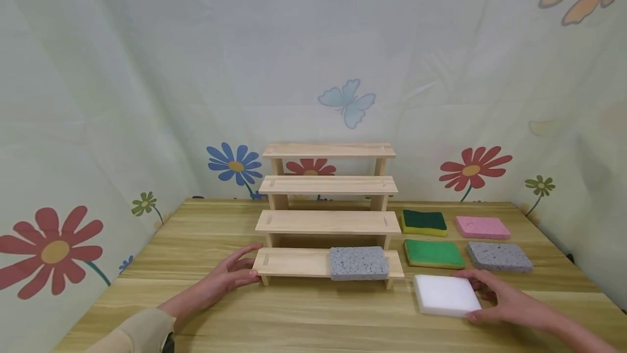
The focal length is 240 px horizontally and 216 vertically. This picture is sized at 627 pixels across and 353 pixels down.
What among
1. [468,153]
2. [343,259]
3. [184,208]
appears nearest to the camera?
[343,259]

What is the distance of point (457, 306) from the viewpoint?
42.5cm

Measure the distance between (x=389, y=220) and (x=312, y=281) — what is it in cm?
21.6

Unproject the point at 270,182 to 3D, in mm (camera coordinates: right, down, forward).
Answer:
(-110, 13, 540)

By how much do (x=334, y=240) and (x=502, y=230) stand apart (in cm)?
41.5

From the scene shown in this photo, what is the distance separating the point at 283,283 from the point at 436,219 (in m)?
0.42

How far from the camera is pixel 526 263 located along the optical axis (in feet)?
1.67

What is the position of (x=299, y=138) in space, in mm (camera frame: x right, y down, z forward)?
(-48, -107, 595)

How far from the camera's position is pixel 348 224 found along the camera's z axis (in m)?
0.50

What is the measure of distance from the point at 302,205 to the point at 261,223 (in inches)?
9.14

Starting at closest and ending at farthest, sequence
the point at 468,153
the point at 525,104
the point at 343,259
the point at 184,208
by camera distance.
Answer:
the point at 343,259, the point at 525,104, the point at 468,153, the point at 184,208

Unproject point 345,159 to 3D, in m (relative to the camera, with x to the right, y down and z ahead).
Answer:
(0.071, -0.054, 0.640)

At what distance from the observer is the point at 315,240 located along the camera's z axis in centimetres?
60.0

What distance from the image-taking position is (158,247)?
23.85 inches

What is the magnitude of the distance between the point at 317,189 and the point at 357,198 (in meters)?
0.26

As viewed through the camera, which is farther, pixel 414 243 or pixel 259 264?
pixel 414 243

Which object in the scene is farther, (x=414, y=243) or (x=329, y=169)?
(x=329, y=169)

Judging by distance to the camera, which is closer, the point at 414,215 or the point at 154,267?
the point at 154,267

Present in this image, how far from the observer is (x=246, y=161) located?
2.148 ft

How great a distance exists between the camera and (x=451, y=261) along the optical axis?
51.8cm

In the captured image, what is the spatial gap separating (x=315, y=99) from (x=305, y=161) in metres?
0.19

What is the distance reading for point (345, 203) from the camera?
0.74 meters

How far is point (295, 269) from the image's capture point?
0.47m
